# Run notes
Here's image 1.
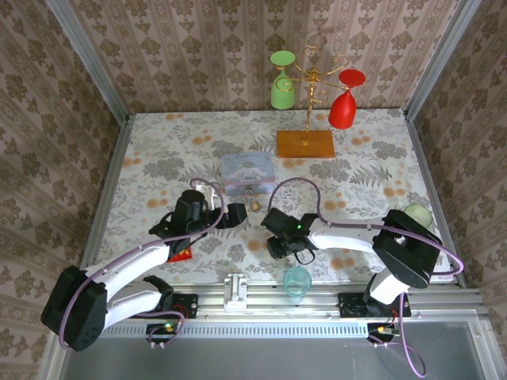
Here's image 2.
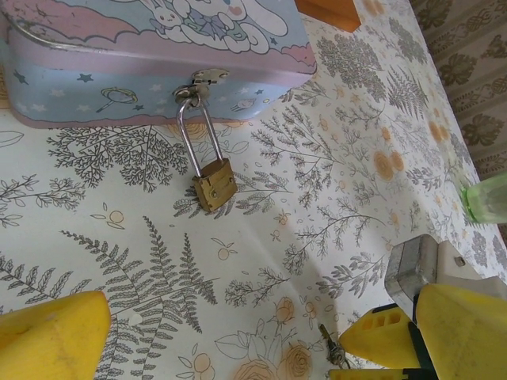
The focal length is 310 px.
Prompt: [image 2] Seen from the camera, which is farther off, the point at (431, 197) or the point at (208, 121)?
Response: point at (431, 197)

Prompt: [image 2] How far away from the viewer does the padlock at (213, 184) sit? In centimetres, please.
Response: 20.0

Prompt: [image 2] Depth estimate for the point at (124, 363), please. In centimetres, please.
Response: 15.9

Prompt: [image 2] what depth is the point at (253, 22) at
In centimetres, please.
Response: 18.5

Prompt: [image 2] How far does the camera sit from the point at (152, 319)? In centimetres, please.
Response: 17.3

